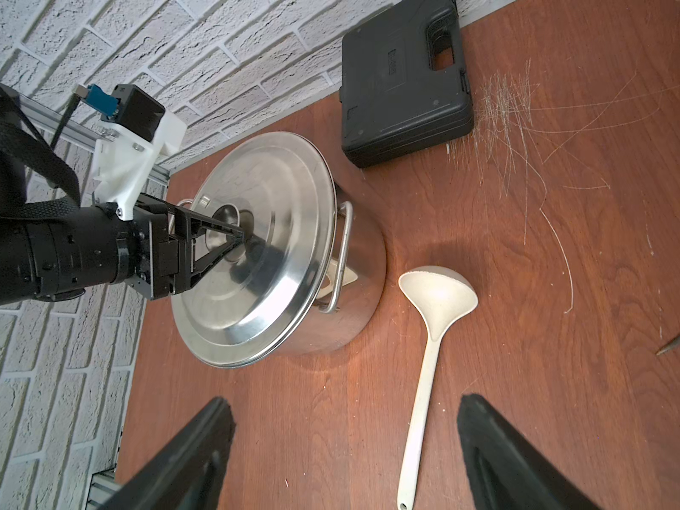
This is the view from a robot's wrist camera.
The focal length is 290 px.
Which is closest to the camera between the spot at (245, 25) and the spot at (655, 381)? The spot at (655, 381), it seems.
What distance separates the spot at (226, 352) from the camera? Looks like 30.8 centimeters.
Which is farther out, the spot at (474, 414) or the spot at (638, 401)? My answer is the spot at (638, 401).
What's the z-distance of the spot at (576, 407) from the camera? Roughly 27.6 centimeters from the viewpoint.
